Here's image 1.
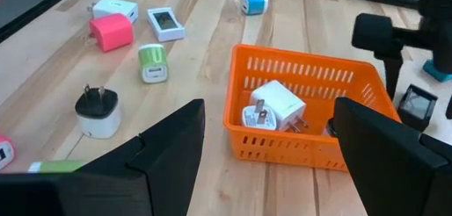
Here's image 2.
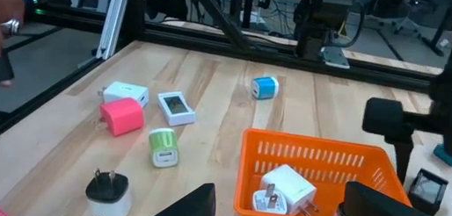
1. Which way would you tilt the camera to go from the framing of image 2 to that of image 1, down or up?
down
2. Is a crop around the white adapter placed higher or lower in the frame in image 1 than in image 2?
higher
